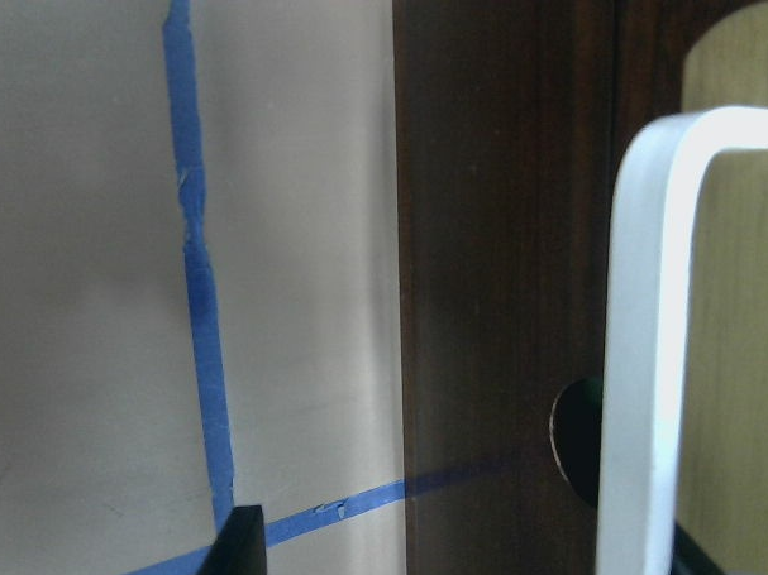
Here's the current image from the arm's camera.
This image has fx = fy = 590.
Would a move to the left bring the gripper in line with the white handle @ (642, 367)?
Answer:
no
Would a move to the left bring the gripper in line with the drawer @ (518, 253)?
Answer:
no
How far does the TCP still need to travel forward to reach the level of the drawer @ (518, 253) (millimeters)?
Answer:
about 36 mm
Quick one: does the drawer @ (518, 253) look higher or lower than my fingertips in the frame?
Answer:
higher
